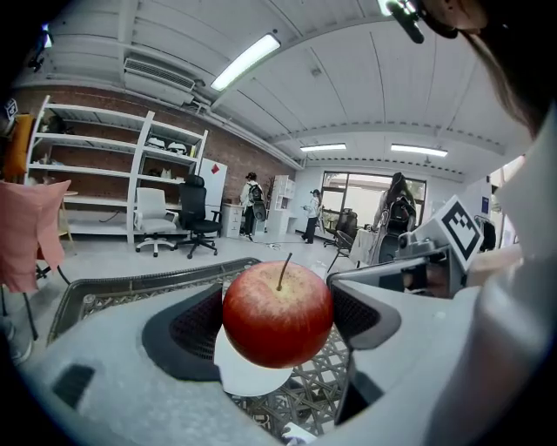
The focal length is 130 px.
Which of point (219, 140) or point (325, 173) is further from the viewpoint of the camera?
point (325, 173)

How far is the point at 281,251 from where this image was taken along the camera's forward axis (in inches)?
108.36

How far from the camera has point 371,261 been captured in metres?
1.418

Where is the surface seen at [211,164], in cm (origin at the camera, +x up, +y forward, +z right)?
(105.6, 220.1, -127.3)

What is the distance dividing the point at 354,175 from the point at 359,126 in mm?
2429

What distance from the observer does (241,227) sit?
3405 millimetres

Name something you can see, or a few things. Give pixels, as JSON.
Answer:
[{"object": "white plate", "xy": [247, 385]}, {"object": "apple", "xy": [278, 314]}]

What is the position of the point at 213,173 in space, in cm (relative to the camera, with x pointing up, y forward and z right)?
(89.0, 228.3, -124.4)

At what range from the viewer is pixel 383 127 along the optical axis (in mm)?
1843

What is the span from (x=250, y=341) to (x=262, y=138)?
4592 mm

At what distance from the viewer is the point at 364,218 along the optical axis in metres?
4.087

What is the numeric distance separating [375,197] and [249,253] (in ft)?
14.348

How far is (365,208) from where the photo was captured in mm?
4059

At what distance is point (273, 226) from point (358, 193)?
3.220m

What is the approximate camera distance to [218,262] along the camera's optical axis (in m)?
1.715

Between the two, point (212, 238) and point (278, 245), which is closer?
point (212, 238)

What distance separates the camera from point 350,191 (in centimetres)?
439.6

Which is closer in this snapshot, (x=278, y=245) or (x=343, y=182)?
(x=278, y=245)
